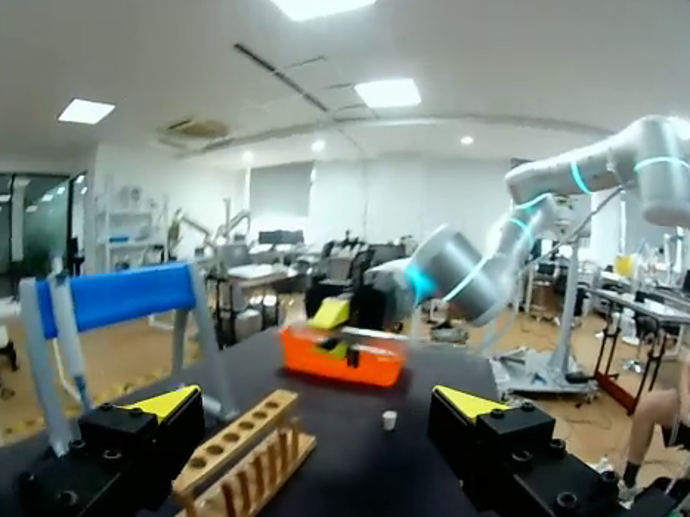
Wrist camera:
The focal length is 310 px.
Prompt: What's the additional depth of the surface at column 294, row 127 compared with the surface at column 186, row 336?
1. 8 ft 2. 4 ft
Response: 2

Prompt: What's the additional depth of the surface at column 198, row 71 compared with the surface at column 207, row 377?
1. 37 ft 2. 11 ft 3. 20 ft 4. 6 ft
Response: 4

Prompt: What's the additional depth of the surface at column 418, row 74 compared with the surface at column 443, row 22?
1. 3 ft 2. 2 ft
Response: 1

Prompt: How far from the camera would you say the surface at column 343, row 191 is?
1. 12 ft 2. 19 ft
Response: 2

